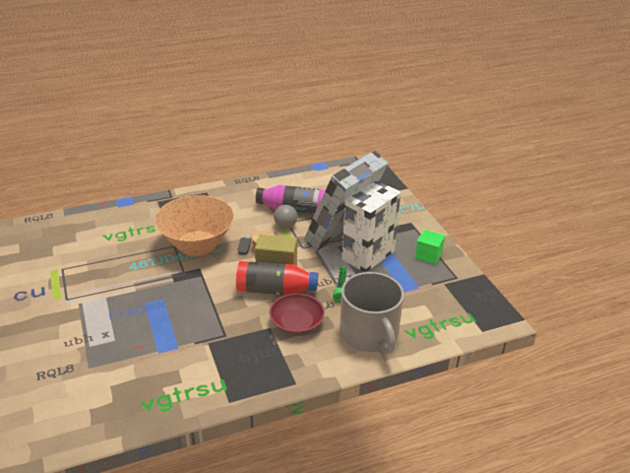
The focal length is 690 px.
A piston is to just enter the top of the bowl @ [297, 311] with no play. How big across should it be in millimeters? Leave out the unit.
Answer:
78
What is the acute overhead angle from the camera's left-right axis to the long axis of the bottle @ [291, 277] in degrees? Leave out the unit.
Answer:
5
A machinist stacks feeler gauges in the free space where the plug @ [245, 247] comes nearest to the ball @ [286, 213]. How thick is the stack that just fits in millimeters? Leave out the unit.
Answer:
51
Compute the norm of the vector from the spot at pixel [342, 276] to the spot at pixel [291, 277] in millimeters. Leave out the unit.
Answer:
91
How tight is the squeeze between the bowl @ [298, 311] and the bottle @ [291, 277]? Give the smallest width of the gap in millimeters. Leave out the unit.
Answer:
5
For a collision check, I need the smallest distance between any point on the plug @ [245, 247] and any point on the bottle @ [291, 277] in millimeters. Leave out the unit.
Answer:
59
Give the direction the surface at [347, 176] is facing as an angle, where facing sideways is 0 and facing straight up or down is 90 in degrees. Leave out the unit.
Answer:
69
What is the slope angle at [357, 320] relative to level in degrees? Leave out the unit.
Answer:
90
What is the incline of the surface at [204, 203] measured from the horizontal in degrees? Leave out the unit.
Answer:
61
